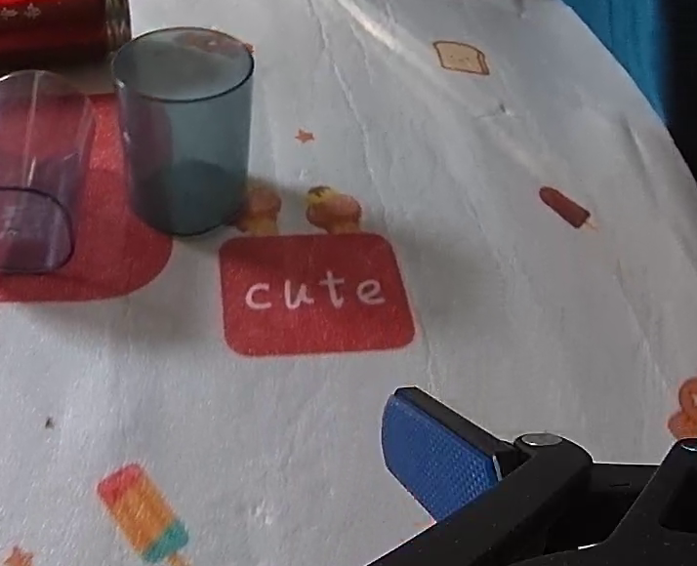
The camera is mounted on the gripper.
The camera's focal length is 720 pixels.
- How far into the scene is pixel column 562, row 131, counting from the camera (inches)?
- Roughly 19.3 in.
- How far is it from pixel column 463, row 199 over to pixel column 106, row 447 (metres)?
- It comes to 0.247 m.
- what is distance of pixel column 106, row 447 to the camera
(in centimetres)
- Maybe 29.3 cm.
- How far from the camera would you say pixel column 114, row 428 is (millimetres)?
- Depth: 299 mm.
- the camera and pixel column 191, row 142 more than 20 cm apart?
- Yes.
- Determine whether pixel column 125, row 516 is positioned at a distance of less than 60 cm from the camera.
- Yes.
